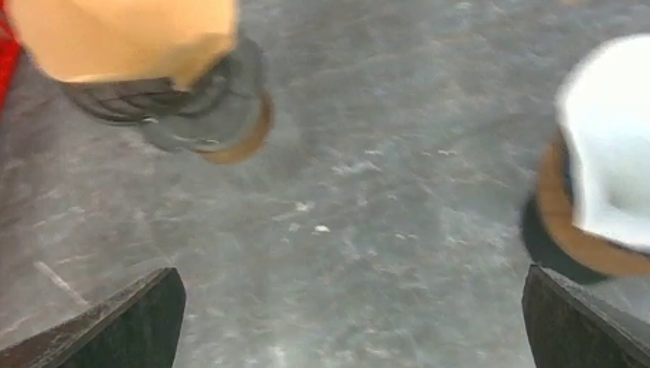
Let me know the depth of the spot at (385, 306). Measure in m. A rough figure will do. It's 0.48 metres away.
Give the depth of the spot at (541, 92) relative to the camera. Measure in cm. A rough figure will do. Looks like 49 centimetres.
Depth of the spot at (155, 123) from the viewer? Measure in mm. Somewhere near 373 millimetres.
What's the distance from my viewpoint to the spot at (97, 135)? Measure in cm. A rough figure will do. It's 56 centimetres away.
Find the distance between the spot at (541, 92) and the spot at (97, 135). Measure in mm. Close to 390 millimetres.
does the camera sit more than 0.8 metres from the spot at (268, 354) No.
